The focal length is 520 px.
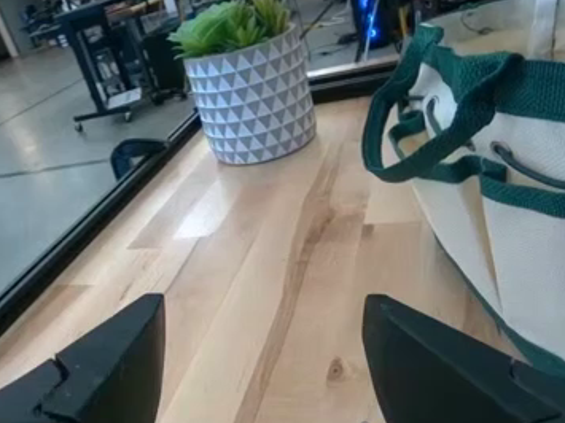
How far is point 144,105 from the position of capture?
4.59m

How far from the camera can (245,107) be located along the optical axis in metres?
0.55

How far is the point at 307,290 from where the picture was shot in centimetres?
36.1

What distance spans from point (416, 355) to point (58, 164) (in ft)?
13.27

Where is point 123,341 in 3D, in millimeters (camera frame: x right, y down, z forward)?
(-25, 20, 78)

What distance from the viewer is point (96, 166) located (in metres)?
3.48

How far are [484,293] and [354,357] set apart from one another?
0.257 feet

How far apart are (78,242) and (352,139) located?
0.31 meters

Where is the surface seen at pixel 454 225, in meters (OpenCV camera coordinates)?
(0.080, 0.007, 0.256)

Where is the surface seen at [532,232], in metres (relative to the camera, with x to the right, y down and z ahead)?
(0.096, 0.008, 0.212)

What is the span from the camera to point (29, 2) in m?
5.11

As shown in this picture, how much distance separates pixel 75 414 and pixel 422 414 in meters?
0.05

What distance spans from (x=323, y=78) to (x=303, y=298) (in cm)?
46.7

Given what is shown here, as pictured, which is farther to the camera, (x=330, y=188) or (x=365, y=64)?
(x=365, y=64)

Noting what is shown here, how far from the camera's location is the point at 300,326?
1.079 feet

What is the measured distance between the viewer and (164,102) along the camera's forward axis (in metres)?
4.55

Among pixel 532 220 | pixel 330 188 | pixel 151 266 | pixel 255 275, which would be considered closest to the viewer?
pixel 532 220

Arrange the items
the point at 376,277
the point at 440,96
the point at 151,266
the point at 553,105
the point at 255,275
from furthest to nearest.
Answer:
the point at 151,266, the point at 255,275, the point at 376,277, the point at 440,96, the point at 553,105

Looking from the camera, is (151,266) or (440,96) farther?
(151,266)

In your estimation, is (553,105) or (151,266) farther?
(151,266)

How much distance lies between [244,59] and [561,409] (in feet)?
1.65

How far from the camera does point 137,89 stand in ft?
15.60

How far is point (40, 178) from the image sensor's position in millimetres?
3521
